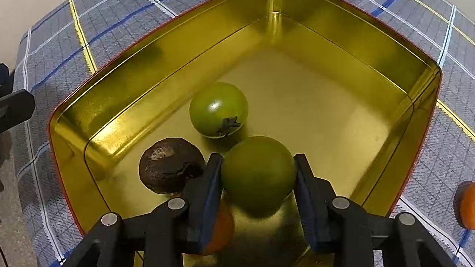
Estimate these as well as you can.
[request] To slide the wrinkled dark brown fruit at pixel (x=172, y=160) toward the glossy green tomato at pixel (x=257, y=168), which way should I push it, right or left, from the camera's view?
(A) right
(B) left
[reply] A
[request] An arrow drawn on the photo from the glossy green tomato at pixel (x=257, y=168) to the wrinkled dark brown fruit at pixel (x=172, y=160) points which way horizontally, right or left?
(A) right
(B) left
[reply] B
